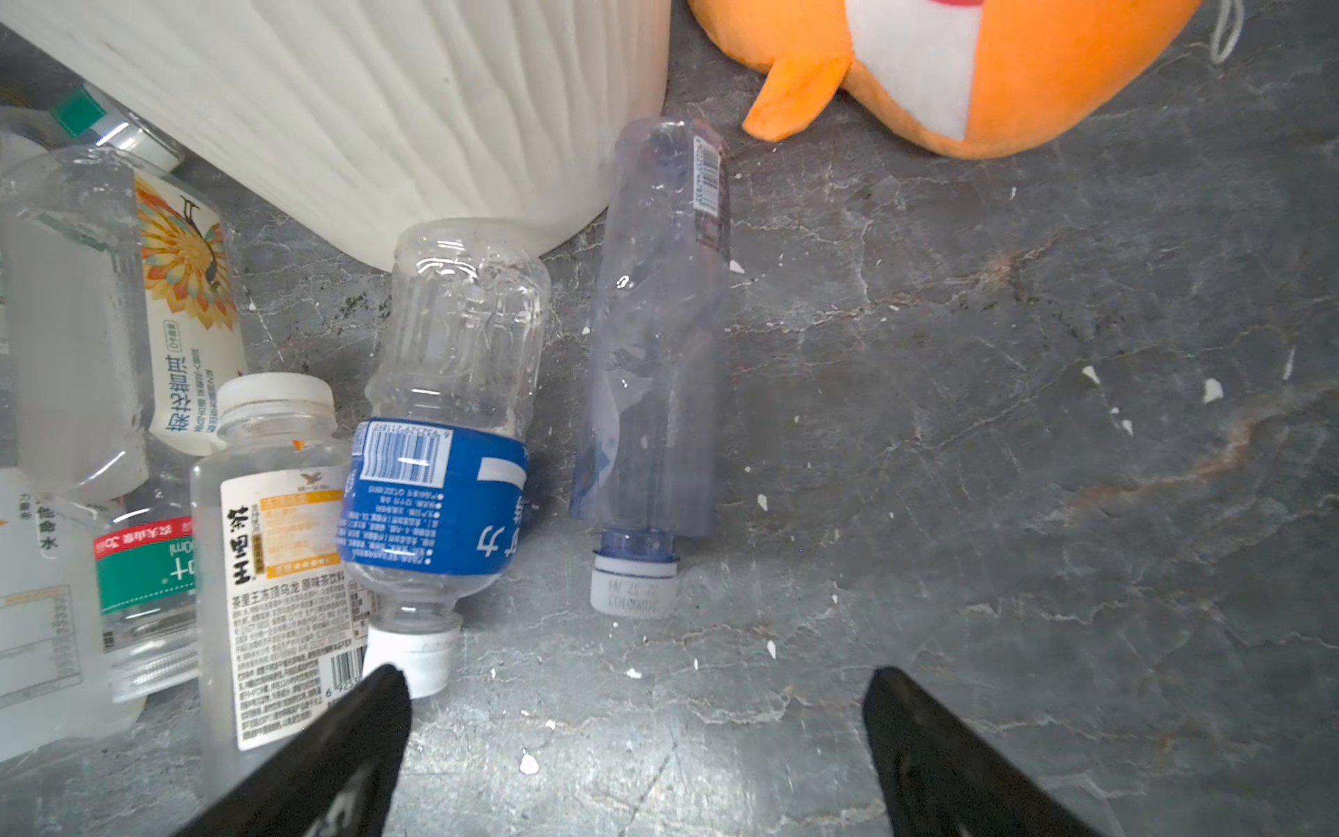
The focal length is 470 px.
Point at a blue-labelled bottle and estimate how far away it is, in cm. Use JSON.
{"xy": [429, 521], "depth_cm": 15.5}
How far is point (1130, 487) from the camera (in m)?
0.195
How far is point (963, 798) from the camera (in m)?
0.067
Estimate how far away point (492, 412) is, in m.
0.175
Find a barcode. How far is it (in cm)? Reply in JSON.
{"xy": [406, 451], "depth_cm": 15.7}
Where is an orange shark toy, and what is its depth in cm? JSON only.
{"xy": [978, 77], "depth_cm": 16.3}
